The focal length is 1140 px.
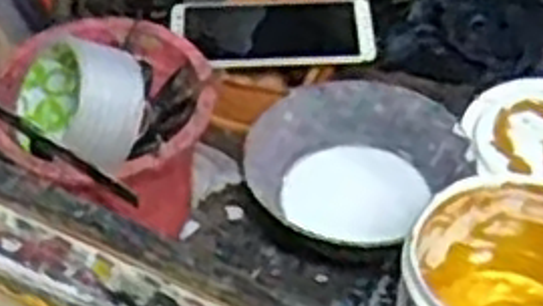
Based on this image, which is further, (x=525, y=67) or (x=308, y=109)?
(x=525, y=67)

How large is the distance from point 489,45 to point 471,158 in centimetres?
16.7

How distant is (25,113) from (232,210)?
0.17 m

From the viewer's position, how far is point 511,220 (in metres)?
0.72

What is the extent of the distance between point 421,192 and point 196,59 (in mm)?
191

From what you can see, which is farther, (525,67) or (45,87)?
(525,67)

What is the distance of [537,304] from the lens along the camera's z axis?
73.1cm

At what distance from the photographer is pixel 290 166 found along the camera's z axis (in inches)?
33.58

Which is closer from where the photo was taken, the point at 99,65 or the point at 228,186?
the point at 99,65

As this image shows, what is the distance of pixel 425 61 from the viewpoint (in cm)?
93.1

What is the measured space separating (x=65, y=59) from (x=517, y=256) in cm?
32.8

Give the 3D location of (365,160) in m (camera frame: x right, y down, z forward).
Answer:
(0.070, 0.005, 0.859)

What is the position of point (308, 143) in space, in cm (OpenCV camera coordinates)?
(2.8, -0.7, 86.4)

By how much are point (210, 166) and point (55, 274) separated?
326mm

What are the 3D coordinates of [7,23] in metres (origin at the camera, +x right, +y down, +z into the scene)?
(-0.206, -0.101, 0.872)

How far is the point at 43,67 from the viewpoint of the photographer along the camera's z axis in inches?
30.50

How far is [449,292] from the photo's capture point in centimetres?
75.3

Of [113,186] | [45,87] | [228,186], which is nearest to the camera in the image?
[113,186]

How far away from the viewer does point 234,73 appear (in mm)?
886

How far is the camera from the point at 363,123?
0.86 meters

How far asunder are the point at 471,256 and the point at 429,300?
0.12m

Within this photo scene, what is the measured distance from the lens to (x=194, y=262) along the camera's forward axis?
2.032 ft

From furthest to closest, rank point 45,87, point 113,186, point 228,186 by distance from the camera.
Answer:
point 228,186 > point 45,87 > point 113,186
